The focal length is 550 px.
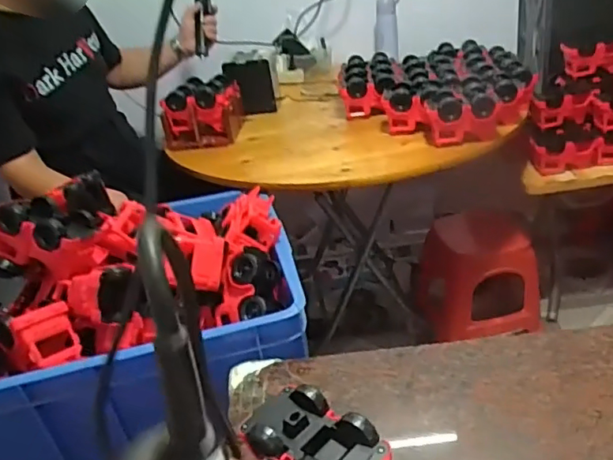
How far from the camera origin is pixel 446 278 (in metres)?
1.66

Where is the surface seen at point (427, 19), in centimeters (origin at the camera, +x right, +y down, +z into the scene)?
(40.9, -70.3, 186.2)

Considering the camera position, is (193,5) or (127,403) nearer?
(127,403)

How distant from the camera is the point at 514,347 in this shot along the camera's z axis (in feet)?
2.42

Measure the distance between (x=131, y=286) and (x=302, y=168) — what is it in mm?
500

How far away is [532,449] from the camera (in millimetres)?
590

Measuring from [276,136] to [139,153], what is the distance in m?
0.43

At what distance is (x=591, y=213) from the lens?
75.93 inches

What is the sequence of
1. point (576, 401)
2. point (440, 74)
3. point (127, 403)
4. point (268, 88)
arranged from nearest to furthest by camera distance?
point (576, 401) < point (127, 403) < point (440, 74) < point (268, 88)

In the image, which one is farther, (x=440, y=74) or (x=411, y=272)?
(x=411, y=272)

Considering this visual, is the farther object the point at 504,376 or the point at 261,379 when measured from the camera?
the point at 261,379

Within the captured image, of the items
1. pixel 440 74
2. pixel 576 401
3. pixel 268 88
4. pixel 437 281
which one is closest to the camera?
pixel 576 401

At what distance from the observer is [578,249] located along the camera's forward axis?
6.522 feet

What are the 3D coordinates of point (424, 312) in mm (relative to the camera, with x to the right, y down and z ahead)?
(405, 284, 1846)

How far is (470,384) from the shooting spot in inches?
27.36

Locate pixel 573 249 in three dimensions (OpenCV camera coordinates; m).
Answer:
(1.005, 0.073, 1.993)

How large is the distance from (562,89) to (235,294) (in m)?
1.16

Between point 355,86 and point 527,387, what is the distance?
0.93 meters

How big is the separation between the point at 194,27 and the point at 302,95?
0.37 m

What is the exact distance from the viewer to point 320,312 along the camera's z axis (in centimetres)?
192.5

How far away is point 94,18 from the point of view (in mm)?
1499

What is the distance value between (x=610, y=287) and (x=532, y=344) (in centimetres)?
141.6

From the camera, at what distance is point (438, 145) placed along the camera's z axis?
3.974 feet
